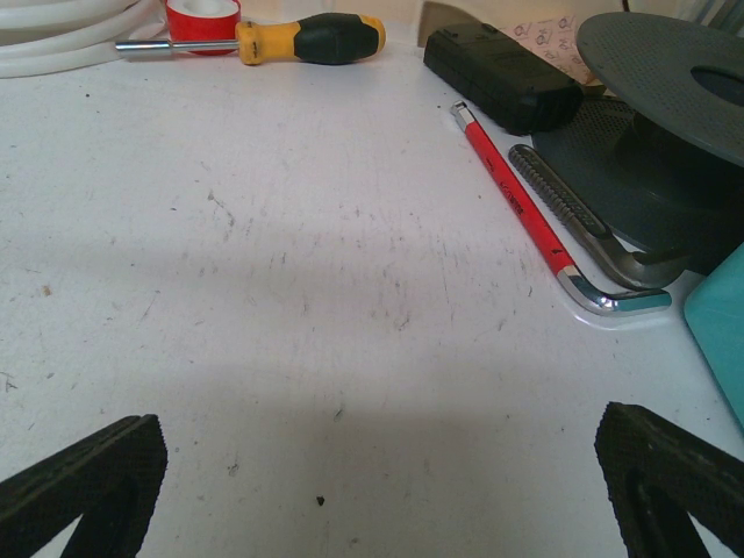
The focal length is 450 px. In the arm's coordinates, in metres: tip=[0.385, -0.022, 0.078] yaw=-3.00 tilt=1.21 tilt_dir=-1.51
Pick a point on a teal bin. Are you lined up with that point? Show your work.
Teal bin: at (714, 307)
Spot straight below the gripper: (332, 517)
Offset right in the picture ≈ 0.172 m
Offset up in the picture ≈ 0.093 m
Picture right, in the arm's axes = (cos(yaw), sin(yaw)) = (cos(-3.00), sin(-3.00)) = (-0.990, -0.141)
Picture up, in the arm's axes = (-sin(yaw), cos(yaw)) = (0.141, -0.990)
Move = offset right × picture right + offset up × picture up = 0.172 × (-0.990, -0.141) + 0.093 × (0.141, -0.990) = (-0.157, -0.116) m
Goal = tip + move = (0.385, -0.022) + (-0.157, -0.116) = (0.228, -0.138) m
Distance to move = √((-0.157)² + (-0.116)²) = 0.195 m
Lined up (within 0.02 m)? 0.195 ≥ 0.02, so no
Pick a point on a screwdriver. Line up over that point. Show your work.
Screwdriver: at (323, 37)
Spot straight below the gripper: (332, 517)
Offset right in the picture ≈ -0.030 m
Offset up in the picture ≈ 0.299 m
Picture right, in the arm's axes = (cos(yaw), sin(yaw)) = (cos(-3.00), sin(-3.00)) = (-0.990, -0.141)
Picture up, in the arm's axes = (-sin(yaw), cos(yaw)) = (0.141, -0.990)
Move = offset right × picture right + offset up × picture up = -0.030 × (-0.990, -0.141) + 0.299 × (0.141, -0.990) = (0.072, -0.292) m
Goal = tip + move = (0.385, -0.022) + (0.072, -0.292) = (0.457, -0.314) m
Distance to move = √(0.072² + (-0.292)²) = 0.301 m
Lined up before the move (within 0.02 m)? 0.301 ≥ 0.02, so no
